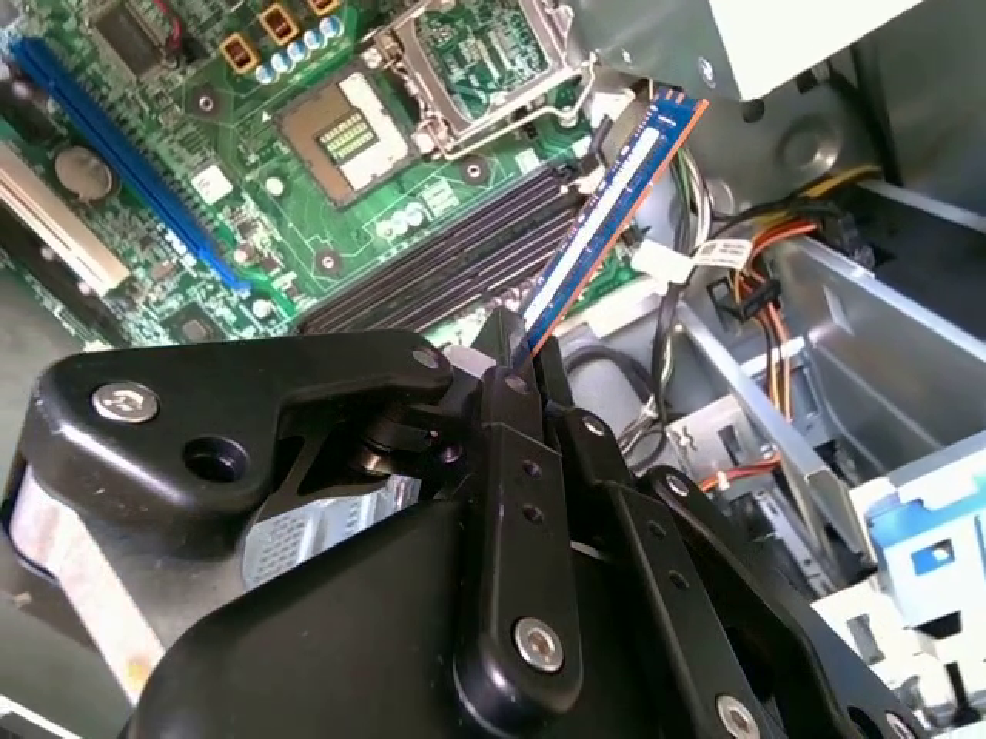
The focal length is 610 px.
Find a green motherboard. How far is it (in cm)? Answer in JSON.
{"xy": [196, 77], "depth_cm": 22.8}
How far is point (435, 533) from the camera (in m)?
0.080
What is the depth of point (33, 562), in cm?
7.0
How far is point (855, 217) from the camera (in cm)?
22.9
